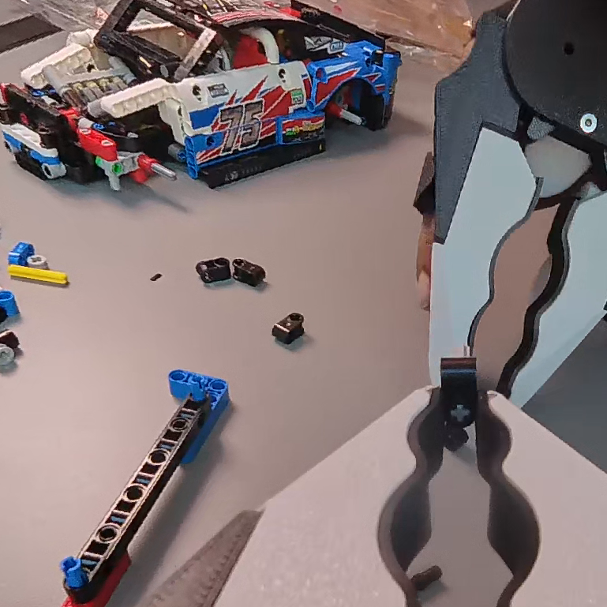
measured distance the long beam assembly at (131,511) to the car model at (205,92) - 27 centimeters.
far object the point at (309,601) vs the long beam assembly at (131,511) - The long beam assembly at (131,511).
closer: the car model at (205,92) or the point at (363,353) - The point at (363,353).
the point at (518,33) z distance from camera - 22 centimeters.
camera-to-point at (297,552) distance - 9 centimeters.
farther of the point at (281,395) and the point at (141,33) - The point at (141,33).
